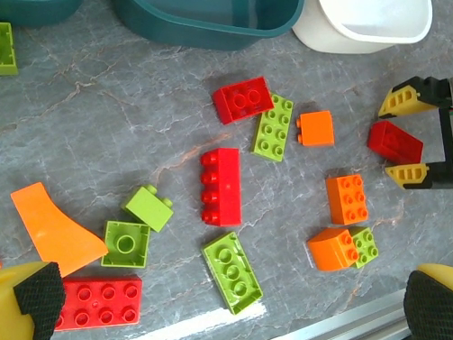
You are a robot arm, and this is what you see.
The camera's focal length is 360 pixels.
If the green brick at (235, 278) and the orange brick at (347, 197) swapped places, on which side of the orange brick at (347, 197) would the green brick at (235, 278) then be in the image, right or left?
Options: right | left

right

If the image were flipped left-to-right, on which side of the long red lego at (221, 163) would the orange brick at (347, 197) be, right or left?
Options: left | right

left

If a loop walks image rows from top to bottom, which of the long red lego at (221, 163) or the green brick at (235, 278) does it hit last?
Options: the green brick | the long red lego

the green brick

